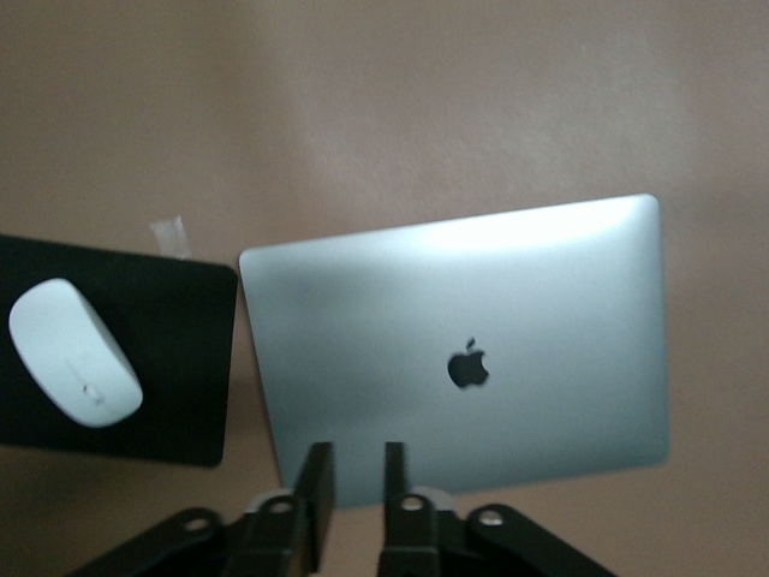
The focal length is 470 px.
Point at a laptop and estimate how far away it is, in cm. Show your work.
Location: (493, 343)
Edges: (263, 383), (664, 326)
Size in the image = √((664 − 263)² + (383 − 326)²) = 405 px
Actual size ≈ 30.2 cm
Distance = focal length × actual size / size in the image = 470 × 30.2 / 405 = 35.0 cm
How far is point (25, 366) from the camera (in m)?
0.34
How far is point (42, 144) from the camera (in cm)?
32.2
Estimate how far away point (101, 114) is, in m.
0.32
